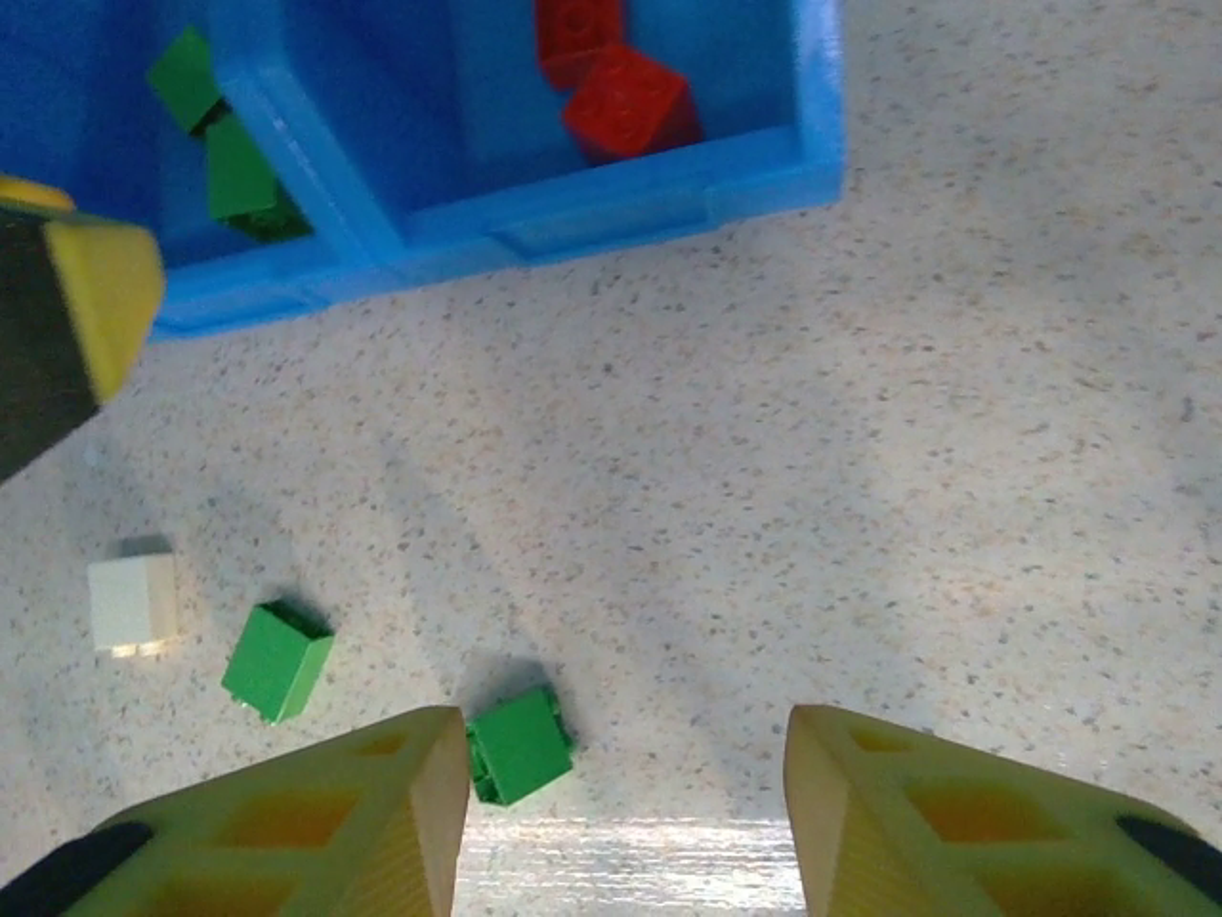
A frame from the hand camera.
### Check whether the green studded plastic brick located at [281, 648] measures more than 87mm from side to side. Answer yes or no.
No

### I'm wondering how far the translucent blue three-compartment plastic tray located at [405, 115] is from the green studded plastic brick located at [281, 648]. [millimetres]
208mm

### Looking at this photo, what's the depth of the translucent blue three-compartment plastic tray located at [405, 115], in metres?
0.256m

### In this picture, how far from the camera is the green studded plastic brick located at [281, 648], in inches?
11.8in

